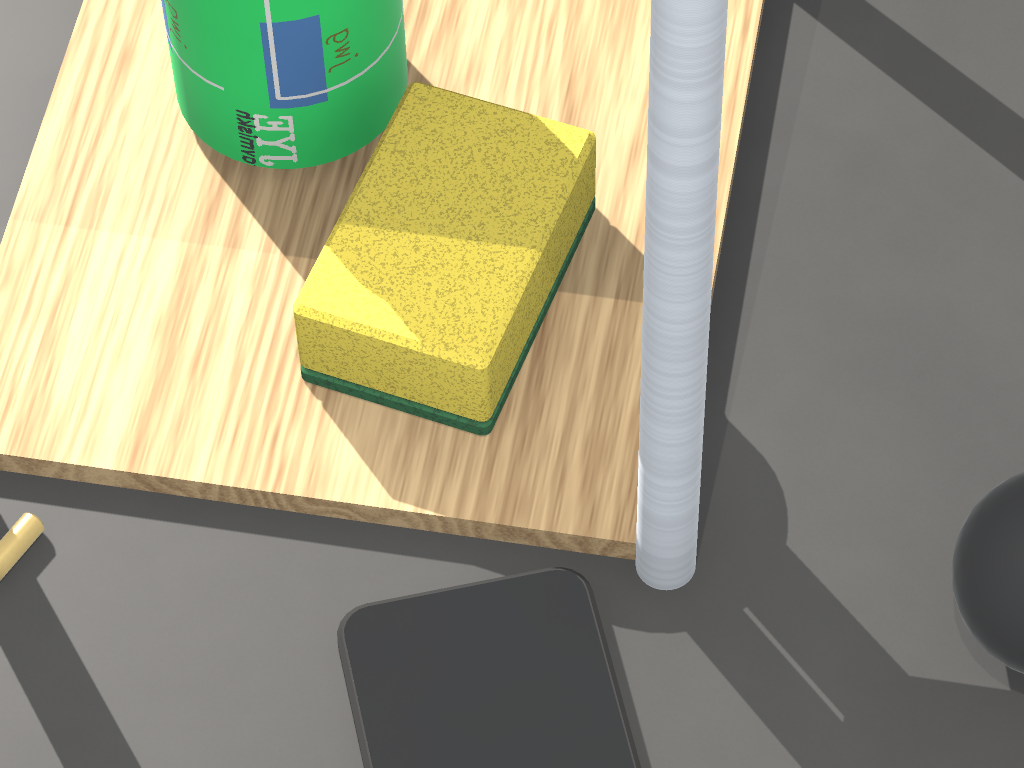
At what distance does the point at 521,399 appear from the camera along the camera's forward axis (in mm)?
892

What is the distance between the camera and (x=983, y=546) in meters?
0.817

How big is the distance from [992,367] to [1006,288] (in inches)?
1.14

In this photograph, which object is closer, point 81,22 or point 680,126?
point 680,126

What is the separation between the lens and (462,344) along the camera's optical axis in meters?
0.860

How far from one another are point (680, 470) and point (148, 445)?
0.529ft

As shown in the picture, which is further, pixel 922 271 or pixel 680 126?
pixel 922 271

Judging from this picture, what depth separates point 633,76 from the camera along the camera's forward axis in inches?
37.79

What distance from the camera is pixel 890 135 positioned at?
0.956 meters

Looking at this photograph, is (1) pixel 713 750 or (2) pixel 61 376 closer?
(1) pixel 713 750

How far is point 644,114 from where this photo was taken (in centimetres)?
95.1

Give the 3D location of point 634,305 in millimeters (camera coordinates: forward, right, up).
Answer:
(910, 35, 23)

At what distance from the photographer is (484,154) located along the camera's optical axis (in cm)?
89.8

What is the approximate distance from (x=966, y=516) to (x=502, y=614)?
0.134 metres

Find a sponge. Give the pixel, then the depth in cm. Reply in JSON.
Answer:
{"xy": [447, 258], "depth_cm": 87.7}

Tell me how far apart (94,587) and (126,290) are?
96 mm

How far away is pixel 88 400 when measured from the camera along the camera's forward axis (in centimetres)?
89.4

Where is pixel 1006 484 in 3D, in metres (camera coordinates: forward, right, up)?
(0.828, 0.130, -0.026)
